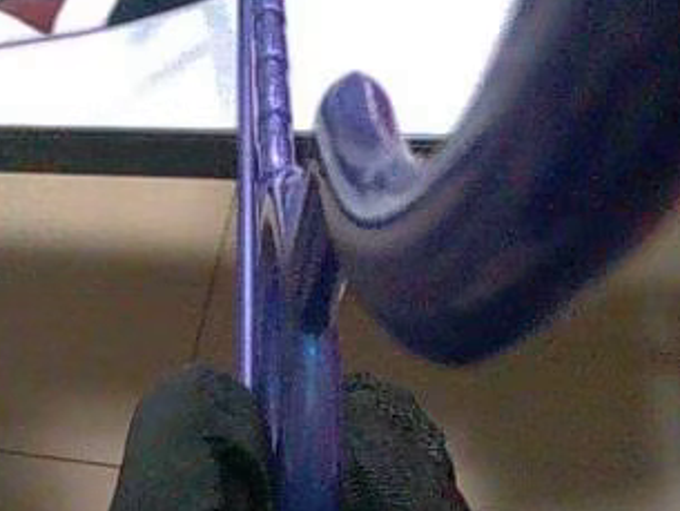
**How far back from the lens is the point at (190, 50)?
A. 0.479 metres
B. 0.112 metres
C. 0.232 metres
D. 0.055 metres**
C. 0.232 metres

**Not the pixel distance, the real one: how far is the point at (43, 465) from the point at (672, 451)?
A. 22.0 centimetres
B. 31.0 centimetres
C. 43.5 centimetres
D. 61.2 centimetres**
D. 61.2 centimetres

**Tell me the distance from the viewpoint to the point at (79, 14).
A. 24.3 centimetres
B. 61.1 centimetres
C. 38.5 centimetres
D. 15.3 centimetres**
A. 24.3 centimetres

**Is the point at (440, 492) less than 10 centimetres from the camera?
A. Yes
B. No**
A. Yes

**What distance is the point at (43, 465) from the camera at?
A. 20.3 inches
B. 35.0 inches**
B. 35.0 inches

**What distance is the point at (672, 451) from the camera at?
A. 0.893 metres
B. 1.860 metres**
A. 0.893 metres

